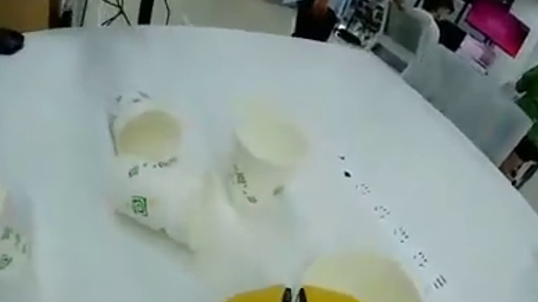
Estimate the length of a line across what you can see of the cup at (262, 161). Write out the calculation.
True size ≈ 6.0 cm
Endpoints: (235, 146), (292, 177)
Size in the image = √((292 - 235)² + (177 - 146)²) = 65 px
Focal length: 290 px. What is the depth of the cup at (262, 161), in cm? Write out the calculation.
Distance = focal length × true size / size in the image = 290 × 6.0 / 65 = 26.8 cm
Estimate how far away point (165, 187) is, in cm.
21.3
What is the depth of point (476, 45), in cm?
231.7
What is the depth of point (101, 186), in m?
0.250
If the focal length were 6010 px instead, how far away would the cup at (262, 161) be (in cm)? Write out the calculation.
Distance = focal length × true size / size in the image = 6010 × 6.0 / 65 = 554.8 cm
